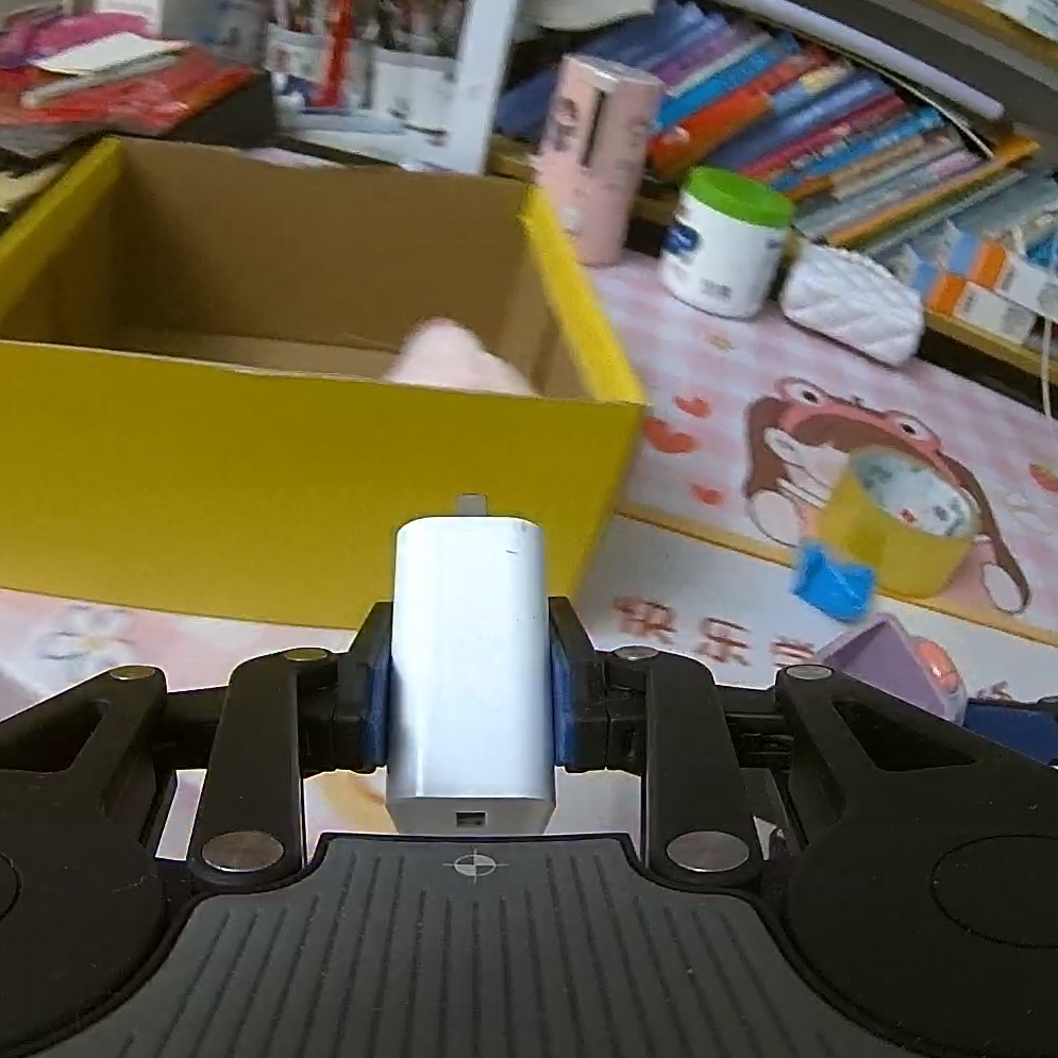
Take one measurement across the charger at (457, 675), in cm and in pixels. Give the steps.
True span ~ 2.4 cm
Edge pixels: (390, 675), (550, 675)
Span in pixels = 550 - 390 = 160 px
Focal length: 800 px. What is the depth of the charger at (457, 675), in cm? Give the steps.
Depth = focal length * true span / span in pixels = 800 * 2.4 / 160 = 12.0 cm
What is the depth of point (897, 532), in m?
0.370
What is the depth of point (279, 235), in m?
0.421
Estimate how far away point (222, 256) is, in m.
0.424
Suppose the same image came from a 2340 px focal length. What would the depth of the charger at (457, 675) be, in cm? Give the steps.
Depth = focal length * true span / span in pixels = 2340 * 2.4 / 160 = 35.1 cm
